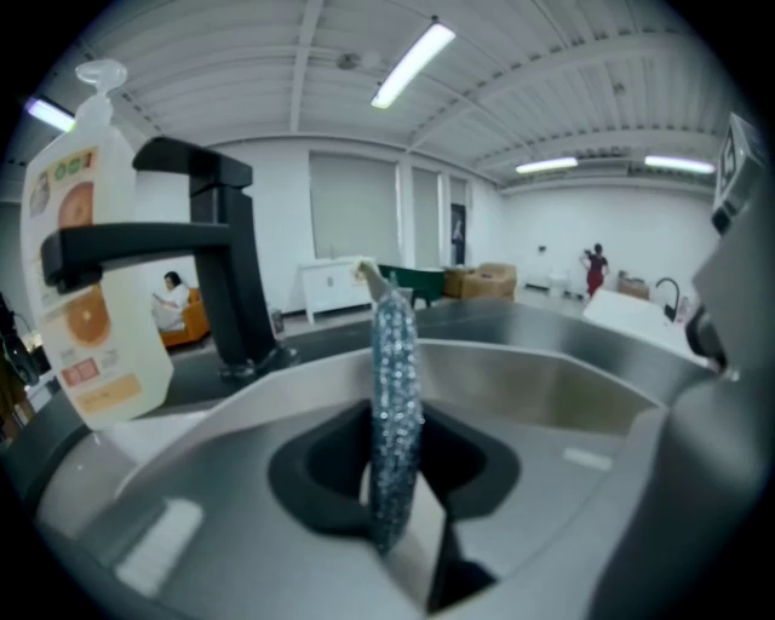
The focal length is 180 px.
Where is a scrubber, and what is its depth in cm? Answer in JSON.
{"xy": [394, 399], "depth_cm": 7.6}
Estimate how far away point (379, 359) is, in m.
0.083
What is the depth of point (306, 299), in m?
2.237
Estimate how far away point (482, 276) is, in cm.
274.7
